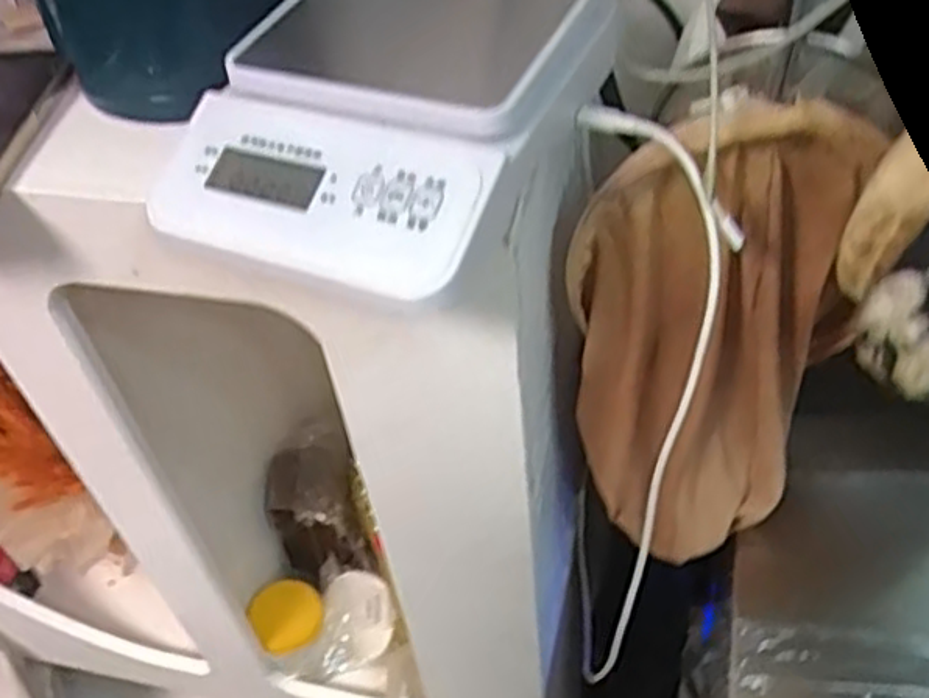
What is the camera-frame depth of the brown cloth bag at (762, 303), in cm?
50.4
